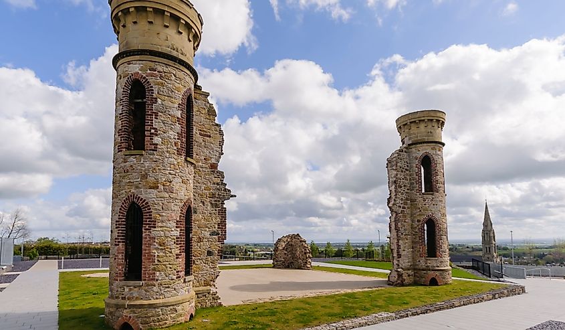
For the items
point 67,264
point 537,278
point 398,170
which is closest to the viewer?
point 398,170

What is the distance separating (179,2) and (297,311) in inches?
431

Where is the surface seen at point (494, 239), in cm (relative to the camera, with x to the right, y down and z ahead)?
(3700, 1307, 6656)

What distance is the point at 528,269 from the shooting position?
27.8 m

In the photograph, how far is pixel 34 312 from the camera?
1373cm

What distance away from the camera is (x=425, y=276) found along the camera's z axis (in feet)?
68.1

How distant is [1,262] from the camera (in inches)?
1270

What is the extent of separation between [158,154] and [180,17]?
4.45 m

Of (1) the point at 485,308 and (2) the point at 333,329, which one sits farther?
(1) the point at 485,308

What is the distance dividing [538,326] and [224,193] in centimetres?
1138

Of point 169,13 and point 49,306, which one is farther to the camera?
point 49,306

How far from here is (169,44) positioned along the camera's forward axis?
12.0 m

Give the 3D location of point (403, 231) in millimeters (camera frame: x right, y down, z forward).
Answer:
(6704, 3704, 21125)

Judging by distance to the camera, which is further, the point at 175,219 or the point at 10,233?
the point at 10,233

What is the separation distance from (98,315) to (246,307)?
4.89 metres

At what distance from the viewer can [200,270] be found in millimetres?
13602

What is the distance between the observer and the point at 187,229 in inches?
512

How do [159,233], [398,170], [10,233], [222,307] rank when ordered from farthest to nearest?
1. [10,233]
2. [398,170]
3. [222,307]
4. [159,233]

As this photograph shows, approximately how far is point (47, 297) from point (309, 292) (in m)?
11.7

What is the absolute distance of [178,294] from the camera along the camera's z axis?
11398 millimetres

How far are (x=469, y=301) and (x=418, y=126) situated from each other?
979 centimetres

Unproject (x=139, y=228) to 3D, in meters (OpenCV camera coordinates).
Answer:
(-4.29, 1.90, 11.42)

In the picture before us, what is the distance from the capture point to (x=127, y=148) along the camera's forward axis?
11547 millimetres
